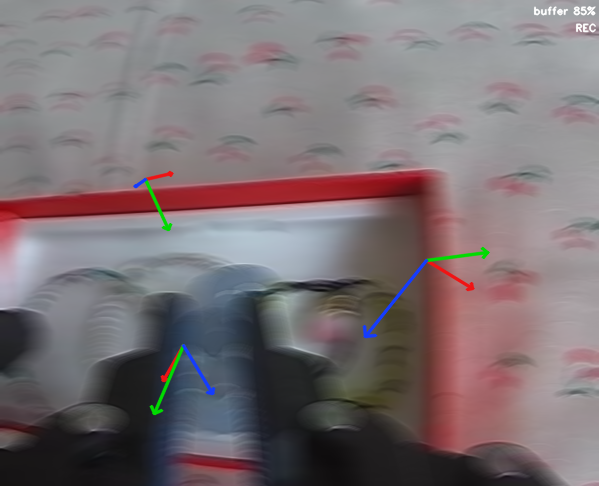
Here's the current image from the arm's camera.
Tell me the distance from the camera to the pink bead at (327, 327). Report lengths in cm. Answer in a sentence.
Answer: It's roughly 18.3 centimeters from the lens.
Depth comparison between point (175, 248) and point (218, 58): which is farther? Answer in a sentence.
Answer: I think point (218, 58).
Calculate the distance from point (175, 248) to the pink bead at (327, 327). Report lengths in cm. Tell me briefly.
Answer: About 6.6 centimeters.
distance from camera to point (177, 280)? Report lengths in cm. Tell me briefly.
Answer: Somewhere near 20.1 centimeters.
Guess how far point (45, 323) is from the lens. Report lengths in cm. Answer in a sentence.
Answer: It's about 20.7 centimeters away.
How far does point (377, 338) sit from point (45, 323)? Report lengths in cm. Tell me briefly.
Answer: About 13.2 centimeters.
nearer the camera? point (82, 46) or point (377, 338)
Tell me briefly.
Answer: point (377, 338)
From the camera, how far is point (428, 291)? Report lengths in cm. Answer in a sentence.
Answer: Point (428, 291) sits about 17.2 centimeters away.
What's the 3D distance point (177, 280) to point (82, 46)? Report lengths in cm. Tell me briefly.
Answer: Straight line: 18.6 centimeters.
